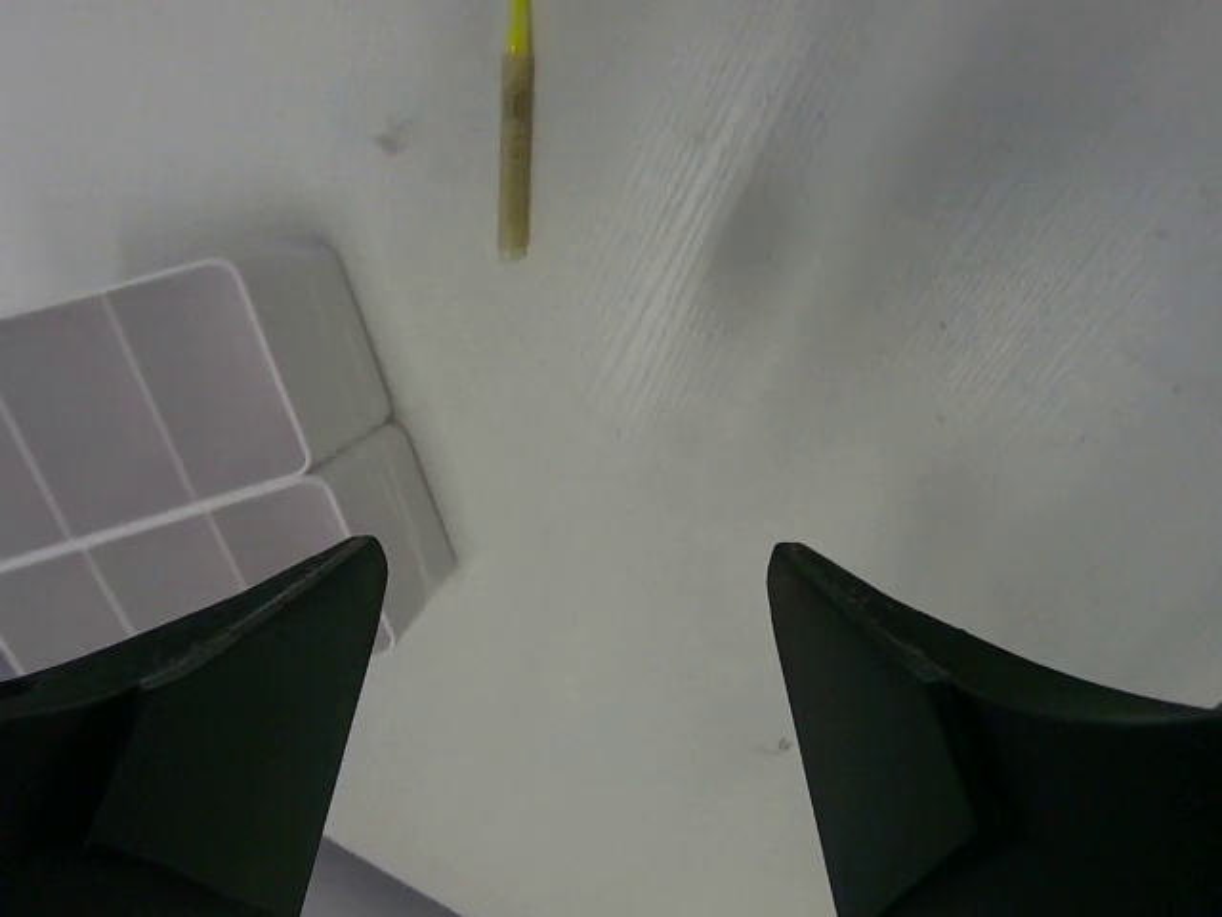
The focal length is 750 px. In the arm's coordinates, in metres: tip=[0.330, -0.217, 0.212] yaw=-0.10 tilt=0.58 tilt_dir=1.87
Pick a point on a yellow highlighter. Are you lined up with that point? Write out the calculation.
Yellow highlighter: pixel (520, 56)
Where the gripper would land: (705, 356)
Error right in the picture ~ -0.079 m
Error up in the picture ~ 0.121 m
Picture right, in the arm's axes = (cos(yaw), sin(yaw)) = (cos(-0.10), sin(-0.10)) = (0.995, -0.100)
Picture up, in the arm's axes = (-sin(yaw), cos(yaw)) = (0.100, 0.995)
Move = error right * picture right + error up * picture up = -0.079 * (0.995, -0.100) + 0.121 * (0.100, 0.995) = (-0.067, 0.128) m
Target = tip + move = (0.330, -0.217) + (-0.067, 0.128) = (0.263, -0.089) m
Distance to move = sqrt((-0.067)**2 + 0.128**2) = 0.144 m
Lined up (within 0.02 m)? 0.144 >= 0.02, so no
